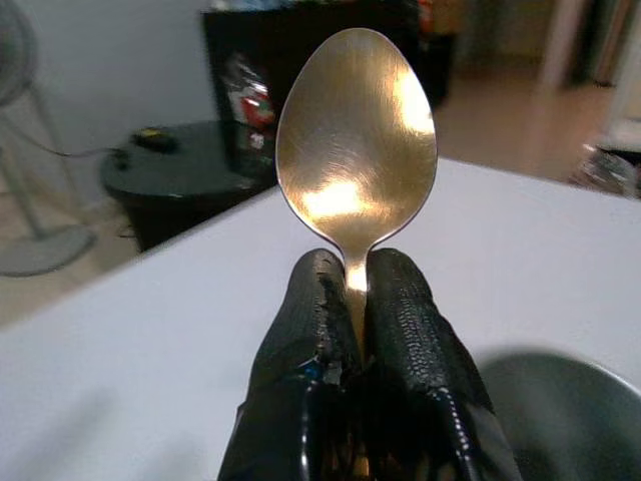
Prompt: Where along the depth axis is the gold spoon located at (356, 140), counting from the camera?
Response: Somewhere near 0.112 m.

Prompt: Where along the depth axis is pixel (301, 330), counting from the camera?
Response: Somewhere near 0.065 m.

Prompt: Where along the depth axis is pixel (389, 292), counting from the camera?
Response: Somewhere near 0.077 m.

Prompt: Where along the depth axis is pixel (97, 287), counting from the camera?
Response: Somewhere near 0.369 m.

